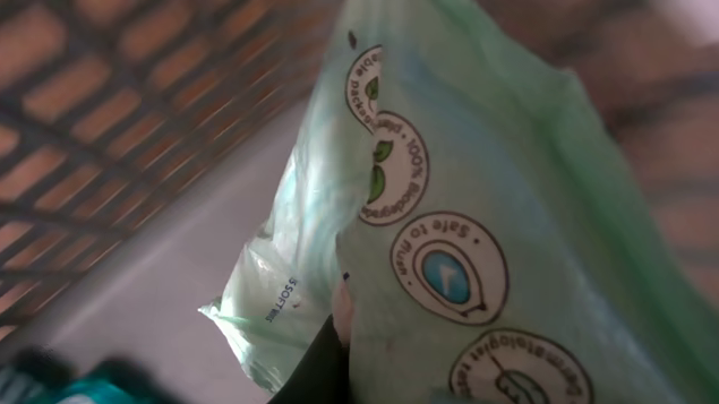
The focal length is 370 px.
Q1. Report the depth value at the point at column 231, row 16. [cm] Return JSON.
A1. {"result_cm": 14.9}

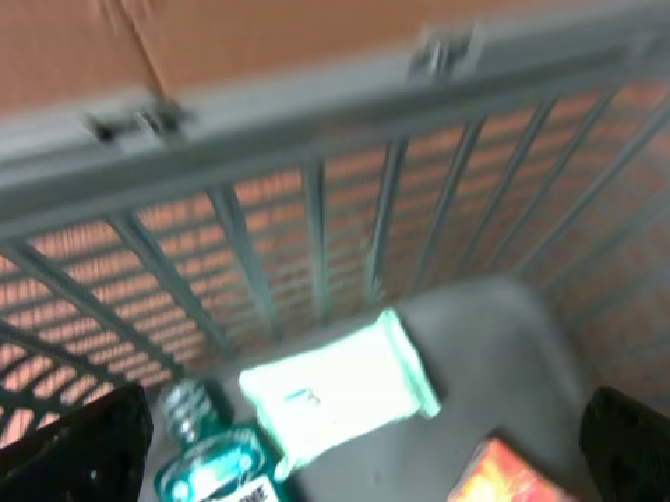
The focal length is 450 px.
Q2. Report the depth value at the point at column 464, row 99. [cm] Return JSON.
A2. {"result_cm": 17.3}

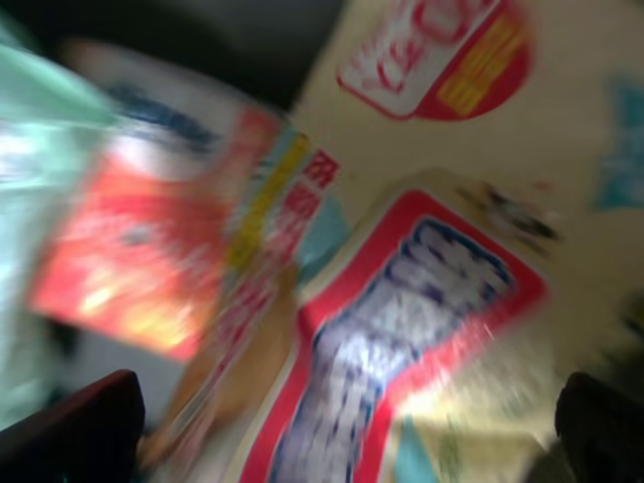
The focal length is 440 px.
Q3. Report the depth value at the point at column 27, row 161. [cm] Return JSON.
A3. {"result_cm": 9.6}

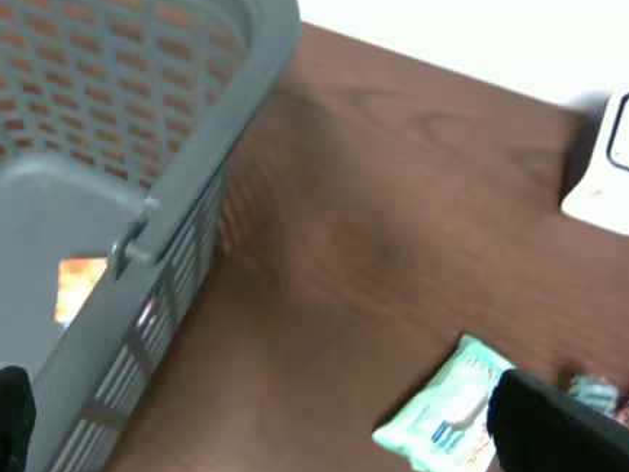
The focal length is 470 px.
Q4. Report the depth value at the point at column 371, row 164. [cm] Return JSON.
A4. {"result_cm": 52.8}

